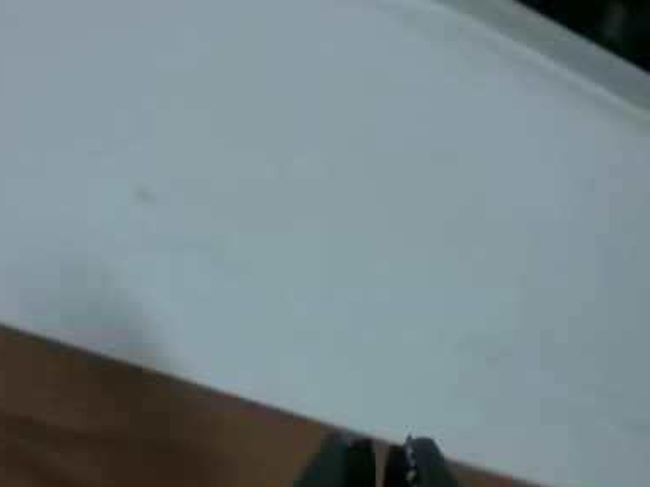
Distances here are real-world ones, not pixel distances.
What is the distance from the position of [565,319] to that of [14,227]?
0.424 meters

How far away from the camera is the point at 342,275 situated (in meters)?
0.426

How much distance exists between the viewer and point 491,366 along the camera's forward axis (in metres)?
0.460

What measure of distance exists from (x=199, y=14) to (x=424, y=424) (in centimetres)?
37.9

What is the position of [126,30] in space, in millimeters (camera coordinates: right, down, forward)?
(-118, -128, 351)

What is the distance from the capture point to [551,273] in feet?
1.346

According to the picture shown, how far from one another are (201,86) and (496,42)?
18.6 cm

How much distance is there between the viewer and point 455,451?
1.703 ft

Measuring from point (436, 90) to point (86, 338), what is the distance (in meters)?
0.344

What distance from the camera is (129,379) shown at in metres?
0.478

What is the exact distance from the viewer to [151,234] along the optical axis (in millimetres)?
421

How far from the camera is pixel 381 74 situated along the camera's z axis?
35.0cm

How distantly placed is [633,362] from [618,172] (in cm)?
18.3

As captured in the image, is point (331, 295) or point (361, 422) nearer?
point (331, 295)

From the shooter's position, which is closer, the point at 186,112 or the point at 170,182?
the point at 186,112

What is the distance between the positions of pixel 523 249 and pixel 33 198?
1.161ft

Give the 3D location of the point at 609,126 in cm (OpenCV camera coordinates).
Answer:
(18.7, -7.7, 35.2)

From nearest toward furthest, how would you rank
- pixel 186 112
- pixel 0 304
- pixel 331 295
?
pixel 186 112, pixel 331 295, pixel 0 304

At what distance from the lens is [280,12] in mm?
338

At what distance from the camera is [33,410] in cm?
42.9

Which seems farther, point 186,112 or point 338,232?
point 338,232

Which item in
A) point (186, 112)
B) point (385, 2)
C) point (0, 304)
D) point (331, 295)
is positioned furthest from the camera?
point (0, 304)

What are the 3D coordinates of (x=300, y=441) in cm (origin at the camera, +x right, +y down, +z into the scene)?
(-2.1, 17.6, 49.1)
